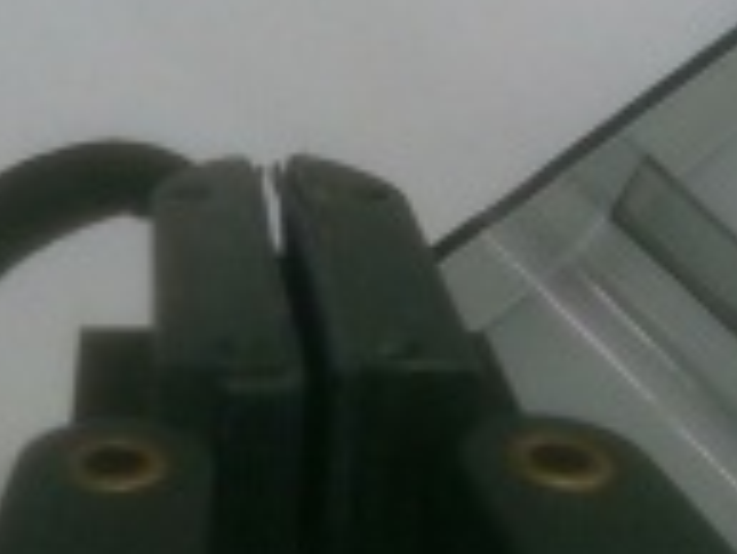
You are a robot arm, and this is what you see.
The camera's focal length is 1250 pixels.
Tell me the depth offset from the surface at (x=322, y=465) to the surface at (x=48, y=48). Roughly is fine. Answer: by 13 centimetres
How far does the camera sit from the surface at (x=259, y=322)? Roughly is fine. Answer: That's 8 centimetres.
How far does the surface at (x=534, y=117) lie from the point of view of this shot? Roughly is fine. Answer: 22 centimetres.
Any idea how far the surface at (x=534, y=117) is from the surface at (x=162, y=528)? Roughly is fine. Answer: Close to 16 centimetres.
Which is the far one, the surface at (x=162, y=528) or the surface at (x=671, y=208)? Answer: The surface at (x=671, y=208) is the more distant one.
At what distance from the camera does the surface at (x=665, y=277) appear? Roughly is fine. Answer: 20 centimetres from the camera.
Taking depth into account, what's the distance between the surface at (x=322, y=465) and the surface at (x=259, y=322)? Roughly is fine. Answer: approx 1 centimetre
